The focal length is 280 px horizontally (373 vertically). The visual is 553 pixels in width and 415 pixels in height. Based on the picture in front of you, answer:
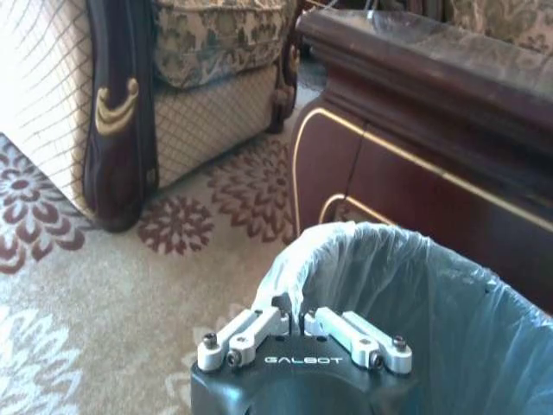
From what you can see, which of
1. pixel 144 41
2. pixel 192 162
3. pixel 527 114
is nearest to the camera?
pixel 527 114

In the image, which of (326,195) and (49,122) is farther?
(49,122)

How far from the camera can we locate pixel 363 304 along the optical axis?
0.269 metres

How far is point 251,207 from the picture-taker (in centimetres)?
97.8

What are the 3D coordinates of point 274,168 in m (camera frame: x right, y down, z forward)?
(-0.017, -0.123, 1.150)

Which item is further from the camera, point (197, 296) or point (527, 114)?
point (197, 296)

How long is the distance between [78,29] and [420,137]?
664mm

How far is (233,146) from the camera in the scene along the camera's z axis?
1088mm

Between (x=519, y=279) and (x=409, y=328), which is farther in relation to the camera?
(x=519, y=279)

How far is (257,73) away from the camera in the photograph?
101.1 cm

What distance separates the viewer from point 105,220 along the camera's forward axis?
0.762 metres

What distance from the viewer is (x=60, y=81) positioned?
62.5 cm

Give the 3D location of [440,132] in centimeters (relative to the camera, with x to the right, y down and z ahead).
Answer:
(23.6, -8.3, 40.8)

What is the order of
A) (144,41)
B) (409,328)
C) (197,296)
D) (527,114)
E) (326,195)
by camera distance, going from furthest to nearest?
(197,296)
(144,41)
(326,195)
(527,114)
(409,328)

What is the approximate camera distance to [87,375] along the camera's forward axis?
542mm

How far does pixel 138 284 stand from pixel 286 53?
852 mm

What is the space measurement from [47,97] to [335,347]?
0.810 metres

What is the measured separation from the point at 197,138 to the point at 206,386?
0.814 m

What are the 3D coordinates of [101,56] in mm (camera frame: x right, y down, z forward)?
(-373, -240, 592)

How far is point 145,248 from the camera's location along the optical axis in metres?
0.788

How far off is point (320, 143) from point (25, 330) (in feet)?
2.167

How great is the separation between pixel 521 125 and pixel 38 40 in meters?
0.895

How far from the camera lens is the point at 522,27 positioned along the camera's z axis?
1.595 meters
